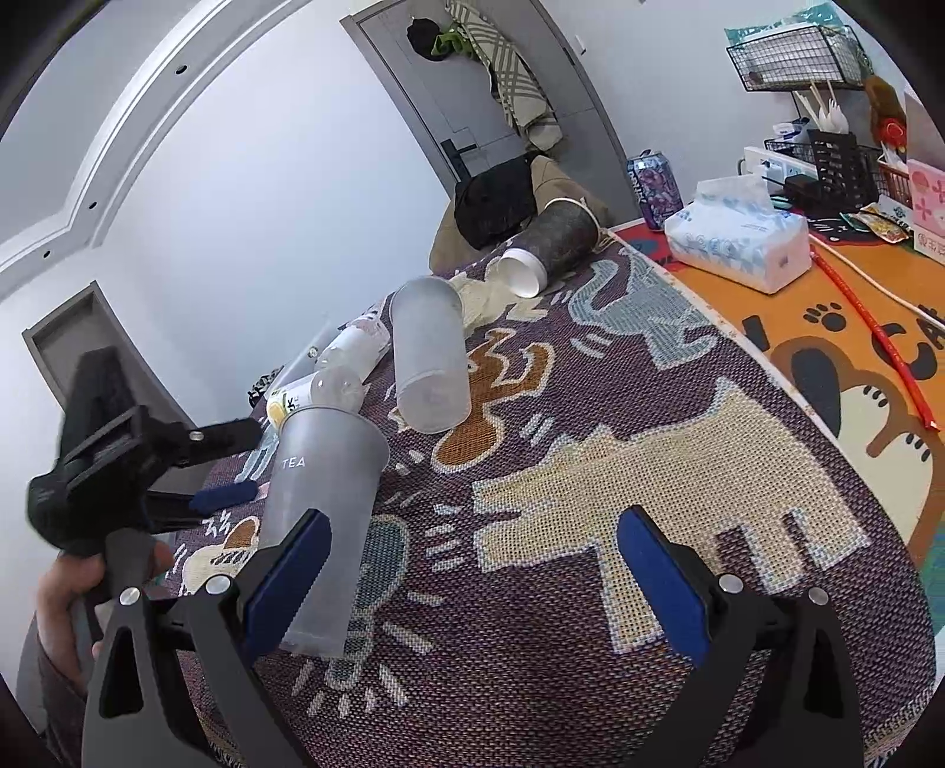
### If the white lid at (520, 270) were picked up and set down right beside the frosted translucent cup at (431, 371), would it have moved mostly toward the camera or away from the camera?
toward the camera

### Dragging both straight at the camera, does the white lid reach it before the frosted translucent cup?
no

